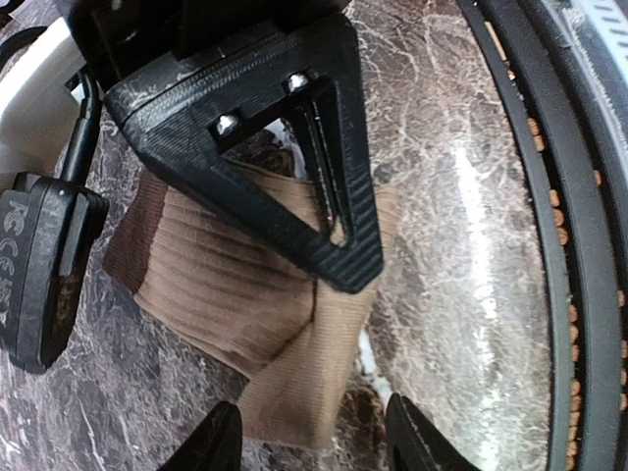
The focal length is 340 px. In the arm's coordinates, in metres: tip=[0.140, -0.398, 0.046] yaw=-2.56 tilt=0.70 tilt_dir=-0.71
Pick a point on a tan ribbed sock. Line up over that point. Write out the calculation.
Tan ribbed sock: pixel (234, 298)
Going straight down, the gripper lands at: (317, 407)
Gap right in the picture ≈ -0.037 m
Gap up in the picture ≈ 0.037 m
Picture right, in the arm's axes = (cos(yaw), sin(yaw)) = (cos(-2.56), sin(-2.56)) = (-0.836, -0.549)
Picture up, in the arm's axes = (-sin(yaw), cos(yaw)) = (0.549, -0.836)
Move = gap right × picture right + gap up × picture up = -0.037 × (-0.836, -0.549) + 0.037 × (0.549, -0.836) = (0.051, -0.011) m
Target = tip + move = (0.140, -0.398) + (0.051, -0.011) = (0.191, -0.409) m
Length of the move = √(0.051² + (-0.011)²) = 0.052 m
Already lined up (within 0.02 m)? 0.052 ≥ 0.02, so no
